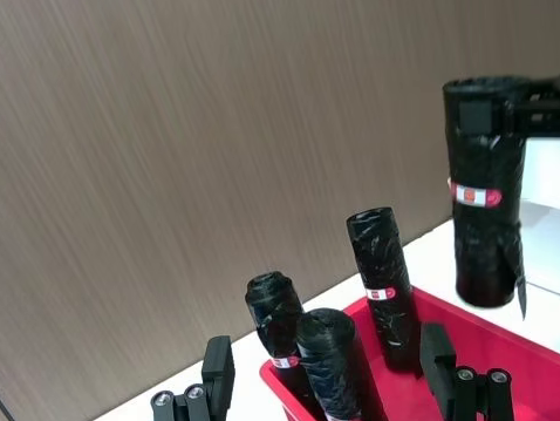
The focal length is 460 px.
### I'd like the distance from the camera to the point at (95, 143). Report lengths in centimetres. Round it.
50

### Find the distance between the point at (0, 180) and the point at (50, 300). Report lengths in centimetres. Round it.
13

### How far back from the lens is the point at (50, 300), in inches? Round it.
20

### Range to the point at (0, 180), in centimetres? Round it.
47

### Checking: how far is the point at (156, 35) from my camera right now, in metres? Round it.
0.50

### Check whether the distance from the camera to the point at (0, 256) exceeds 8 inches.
Yes.

